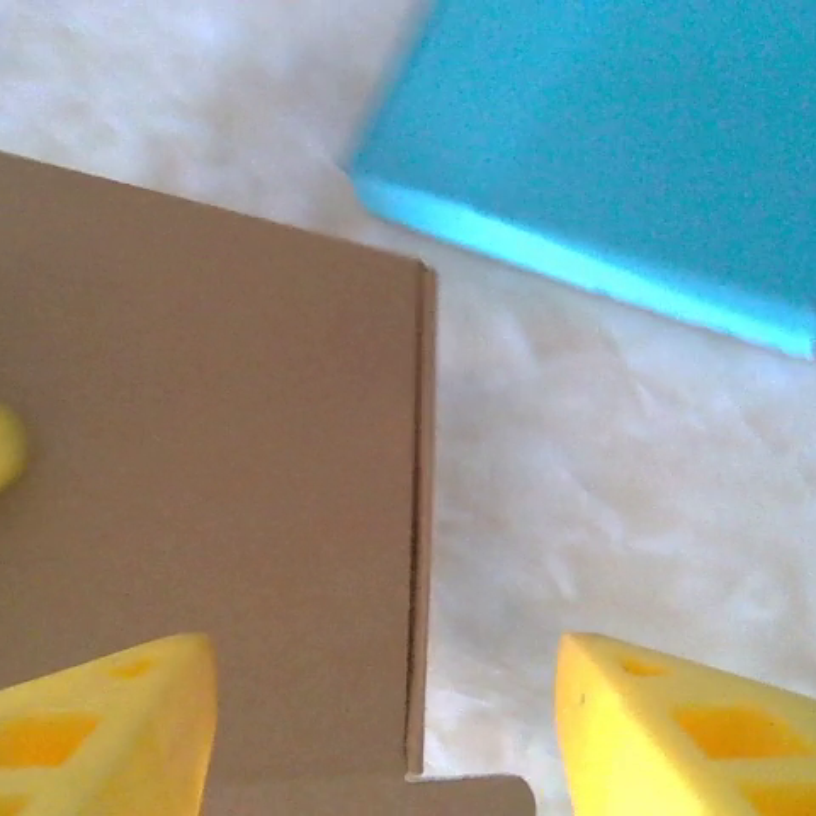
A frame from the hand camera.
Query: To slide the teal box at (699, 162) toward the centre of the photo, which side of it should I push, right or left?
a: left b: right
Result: b
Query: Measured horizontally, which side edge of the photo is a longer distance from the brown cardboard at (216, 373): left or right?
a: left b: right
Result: b
